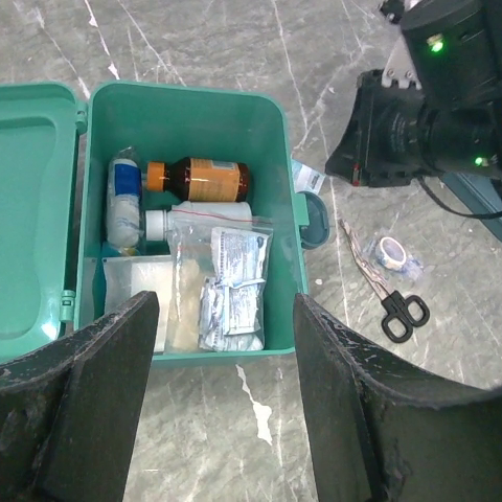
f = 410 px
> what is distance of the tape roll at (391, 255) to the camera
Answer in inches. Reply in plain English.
The camera is separated from the tape roll at (391, 255) by 17.6 in.
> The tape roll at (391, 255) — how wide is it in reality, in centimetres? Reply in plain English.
The tape roll at (391, 255) measures 3.5 cm across.
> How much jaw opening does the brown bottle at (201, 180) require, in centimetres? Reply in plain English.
The estimated width of the brown bottle at (201, 180) is 4.1 cm.
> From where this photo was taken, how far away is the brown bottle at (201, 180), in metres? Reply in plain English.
In camera coordinates, the brown bottle at (201, 180) has a depth of 0.395 m.
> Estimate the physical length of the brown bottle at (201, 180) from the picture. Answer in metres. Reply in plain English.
Based on the photo, the length of the brown bottle at (201, 180) is estimated at 0.099 m.
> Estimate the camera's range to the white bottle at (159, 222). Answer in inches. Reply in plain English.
The camera sees the white bottle at (159, 222) at a depth of 14.9 in.
